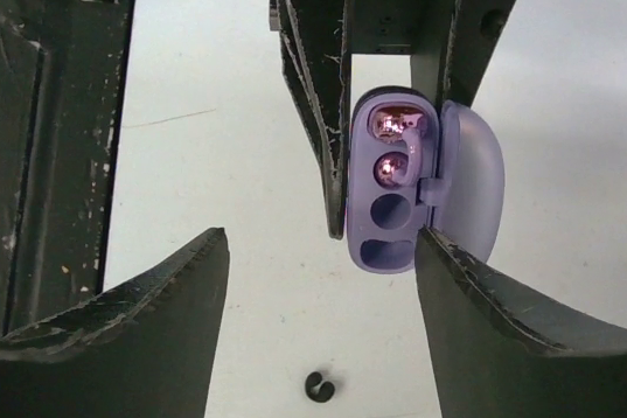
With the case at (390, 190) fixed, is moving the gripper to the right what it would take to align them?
yes
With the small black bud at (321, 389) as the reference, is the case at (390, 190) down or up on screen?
up
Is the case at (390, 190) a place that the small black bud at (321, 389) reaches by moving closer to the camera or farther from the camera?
closer
